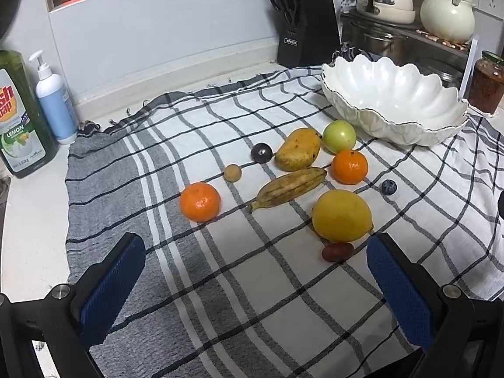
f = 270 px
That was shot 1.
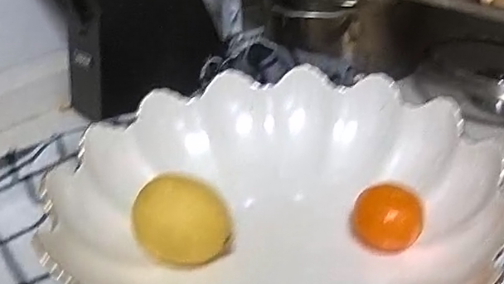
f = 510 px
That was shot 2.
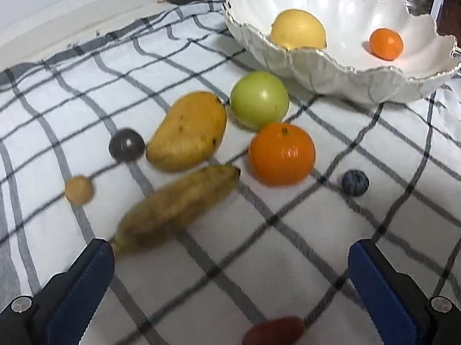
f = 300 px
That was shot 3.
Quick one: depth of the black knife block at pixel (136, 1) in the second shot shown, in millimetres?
448 millimeters
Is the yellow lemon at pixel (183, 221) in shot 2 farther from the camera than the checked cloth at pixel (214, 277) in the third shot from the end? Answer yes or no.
Yes
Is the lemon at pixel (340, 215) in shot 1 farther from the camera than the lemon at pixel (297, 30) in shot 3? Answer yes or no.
No
